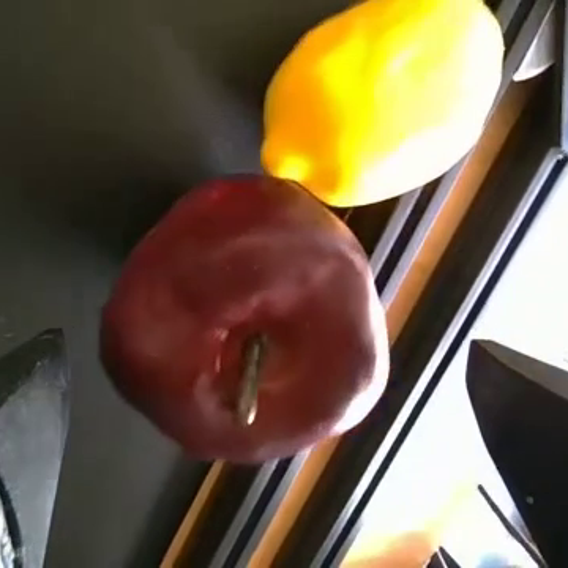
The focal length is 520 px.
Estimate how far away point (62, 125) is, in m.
0.148
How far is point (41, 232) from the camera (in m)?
0.157
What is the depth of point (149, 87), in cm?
15.4
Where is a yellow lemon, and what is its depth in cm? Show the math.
Position in the image: (385, 81)
Opposite edges: (265, 103), (491, 103)
Size in pixels = 491 − 265 = 226 px
Physical size ≈ 6.0 cm
Depth = focal length × physical size ÷ size in pixels = 520 × 6.0 ÷ 226 = 13.8 cm
